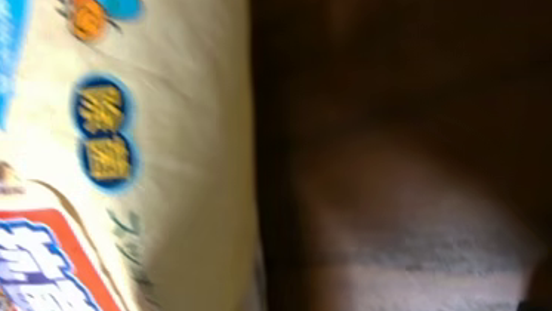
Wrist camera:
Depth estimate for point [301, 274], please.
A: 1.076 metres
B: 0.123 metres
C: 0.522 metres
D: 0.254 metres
B
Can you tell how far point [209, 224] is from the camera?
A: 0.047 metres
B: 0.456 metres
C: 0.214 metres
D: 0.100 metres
D
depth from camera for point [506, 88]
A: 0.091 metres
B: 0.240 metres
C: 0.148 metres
A
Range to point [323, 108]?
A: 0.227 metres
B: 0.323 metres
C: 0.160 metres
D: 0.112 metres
D
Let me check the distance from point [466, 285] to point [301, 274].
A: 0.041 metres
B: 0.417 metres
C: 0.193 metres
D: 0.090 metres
A
